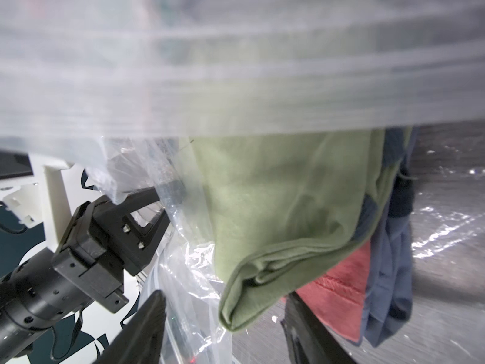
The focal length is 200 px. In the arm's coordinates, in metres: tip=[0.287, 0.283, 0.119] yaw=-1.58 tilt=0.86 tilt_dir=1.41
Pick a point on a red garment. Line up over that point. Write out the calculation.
Red garment: at (336, 311)
Spot straight below the gripper: (243, 291)
Error right in the image ≈ 0.029 m
Error up in the image ≈ -0.024 m
Image right, in the arm's axes = (cos(yaw), sin(yaw)) = (cos(-1.58), sin(-1.58)) = (-0.009, -1.000)
Image up, in the arm's axes = (-sin(yaw), cos(yaw)) = (1.000, -0.009)
Move = error right × image right + error up × image up = 0.029 × (-0.009, -1.000) + (-0.024) × (1.000, -0.009) = (-0.024, -0.029) m
Target = tip + move = (0.287, 0.283) + (-0.024, -0.029) = (0.263, 0.254) m
Distance to move = √((-0.024)² + (-0.029)²) = 0.038 m
Lined up to begin with (within 0.02 m)? 0.038 ≥ 0.02, so no
